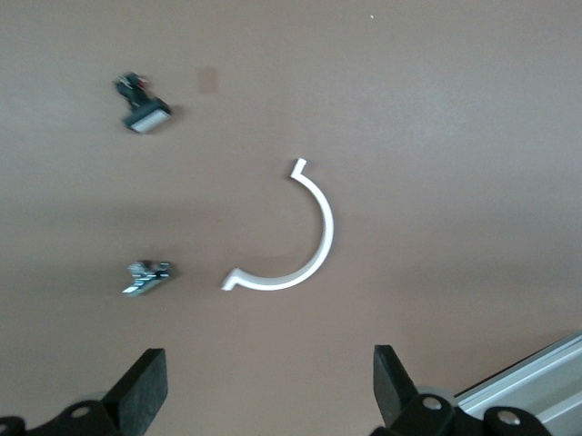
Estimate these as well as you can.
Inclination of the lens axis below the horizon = 79°
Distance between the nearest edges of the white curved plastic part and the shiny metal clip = 6.8 cm
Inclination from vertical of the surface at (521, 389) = 80°
